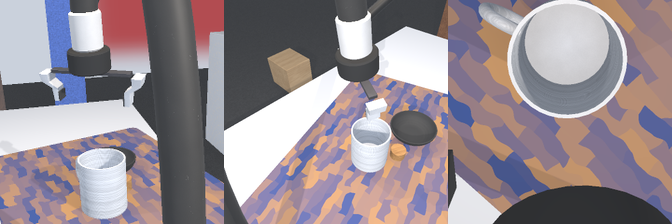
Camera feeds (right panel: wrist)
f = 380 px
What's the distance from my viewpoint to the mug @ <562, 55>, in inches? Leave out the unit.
14.5
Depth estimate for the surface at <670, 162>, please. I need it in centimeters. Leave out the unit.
40.7
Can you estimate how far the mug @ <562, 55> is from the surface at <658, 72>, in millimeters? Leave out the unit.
97
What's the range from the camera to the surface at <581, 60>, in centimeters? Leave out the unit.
37.0
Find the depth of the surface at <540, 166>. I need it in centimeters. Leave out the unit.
41.1
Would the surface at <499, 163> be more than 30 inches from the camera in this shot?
No.
